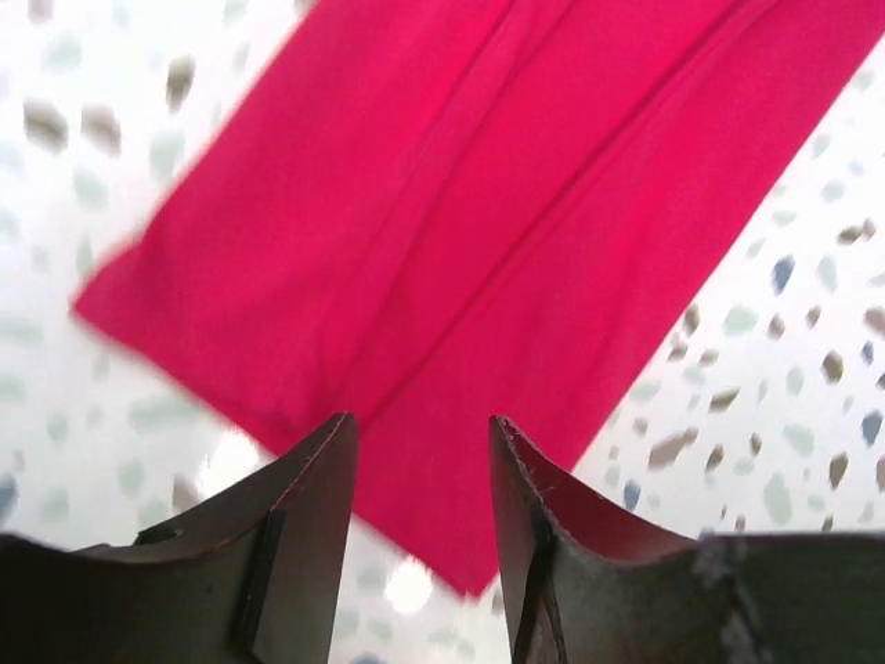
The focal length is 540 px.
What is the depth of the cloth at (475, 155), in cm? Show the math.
Physical size ≈ 23.3 cm
Endpoints: (301, 29), (684, 307)
Size in pixels = √((684 − 301)² + (307 − 29)²) = 473 px
Depth = focal length × physical size ÷ size in pixels = 540 × 23.3 ÷ 473 = 26.6 cm
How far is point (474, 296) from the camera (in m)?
0.262
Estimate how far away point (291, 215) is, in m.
0.246
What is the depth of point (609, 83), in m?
0.274
